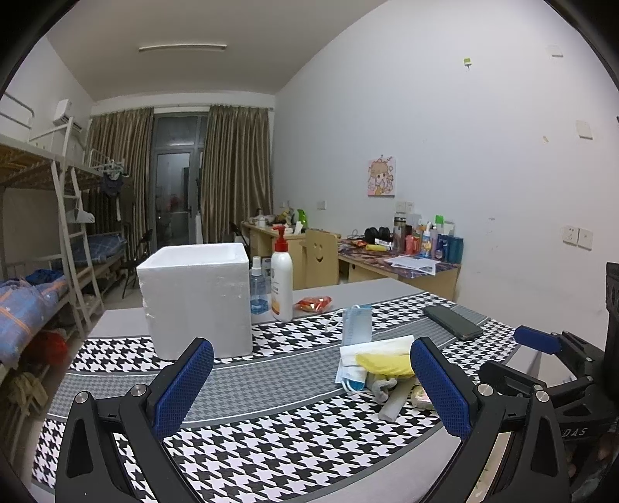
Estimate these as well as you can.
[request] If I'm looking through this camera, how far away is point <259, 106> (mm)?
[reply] 3404 millimeters.
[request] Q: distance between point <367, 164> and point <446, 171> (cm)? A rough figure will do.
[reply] 76 centimeters.
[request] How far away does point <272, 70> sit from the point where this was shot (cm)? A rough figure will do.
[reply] 262 centimeters.
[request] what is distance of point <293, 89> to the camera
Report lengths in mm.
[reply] 2868 millimeters.
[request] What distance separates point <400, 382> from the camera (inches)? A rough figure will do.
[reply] 12 inches.
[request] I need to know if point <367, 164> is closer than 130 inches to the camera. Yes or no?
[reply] Yes.
